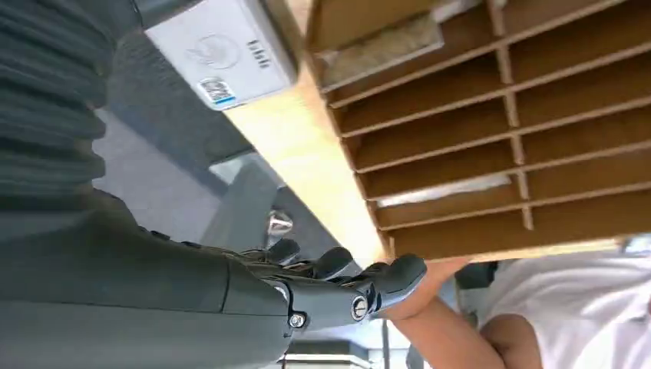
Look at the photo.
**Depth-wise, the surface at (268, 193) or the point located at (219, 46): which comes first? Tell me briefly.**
Closer: the point located at (219, 46)

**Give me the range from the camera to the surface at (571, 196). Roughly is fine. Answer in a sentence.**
That's 203 millimeters.

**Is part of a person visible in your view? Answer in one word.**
Yes

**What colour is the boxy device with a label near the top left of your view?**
The boxy device is white.

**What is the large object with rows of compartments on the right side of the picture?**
It is a brown shelf-like organizer divided into slots.

